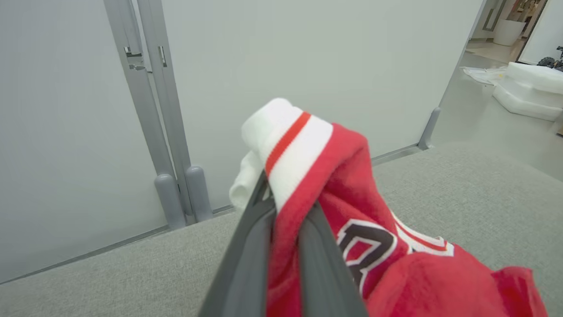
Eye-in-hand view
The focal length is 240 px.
Does the camera see pixel (19, 174) from a shorter distance than pixel (187, 257)?
No
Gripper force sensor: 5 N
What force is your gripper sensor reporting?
5 N
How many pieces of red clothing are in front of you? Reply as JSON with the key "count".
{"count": 1}
Quick one: pixel (96, 270) nearer the lens than the pale partition wall seen at (329, 48)?
Yes
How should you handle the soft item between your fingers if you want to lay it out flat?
Keep a firm hold on its edge, lift it so the folds hang loose, then lower it slowly while drawing it across the surface.
Work out which of pixel (204, 50) and pixel (413, 36) is closer to the camera.
Pixel (204, 50)
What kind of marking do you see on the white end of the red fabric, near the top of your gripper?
There is a red stripe running across the white part.
